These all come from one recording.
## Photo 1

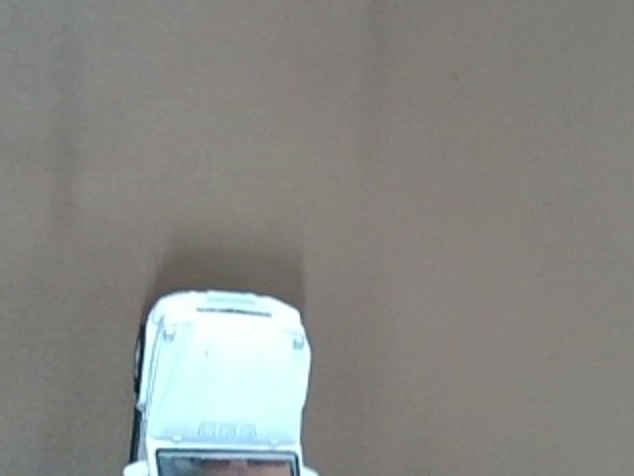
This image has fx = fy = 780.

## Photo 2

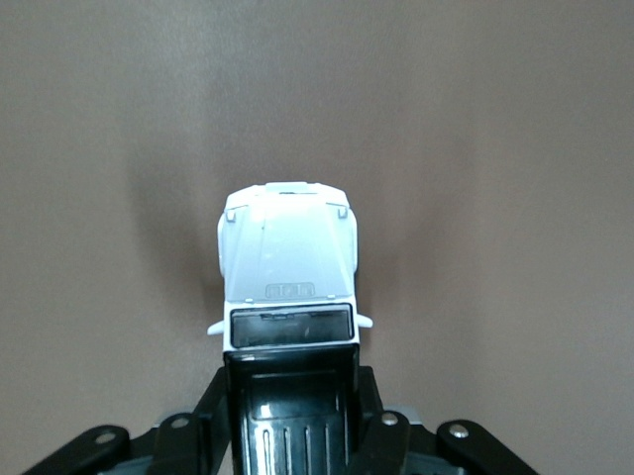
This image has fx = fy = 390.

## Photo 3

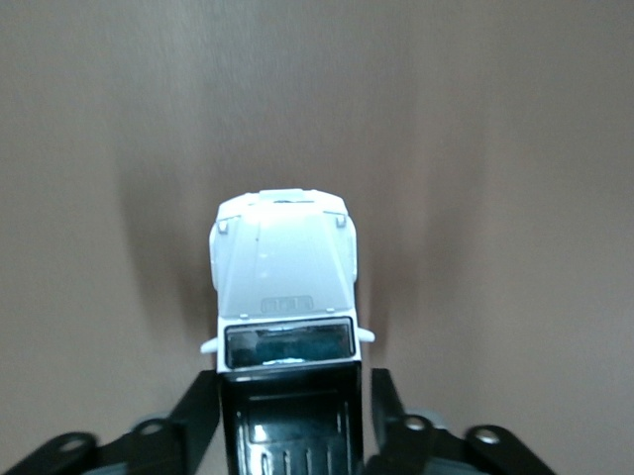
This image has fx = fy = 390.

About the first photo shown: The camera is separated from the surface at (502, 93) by 271 millimetres.
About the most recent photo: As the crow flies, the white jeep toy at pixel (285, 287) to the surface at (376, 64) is 93 millimetres.
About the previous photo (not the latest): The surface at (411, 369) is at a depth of 177 millimetres.
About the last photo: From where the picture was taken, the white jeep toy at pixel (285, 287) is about 127 millimetres away.
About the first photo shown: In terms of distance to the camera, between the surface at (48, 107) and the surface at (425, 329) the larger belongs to the surface at (425, 329).
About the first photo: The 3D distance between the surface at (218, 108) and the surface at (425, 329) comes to 104 millimetres.
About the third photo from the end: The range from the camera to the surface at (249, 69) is 244 millimetres.
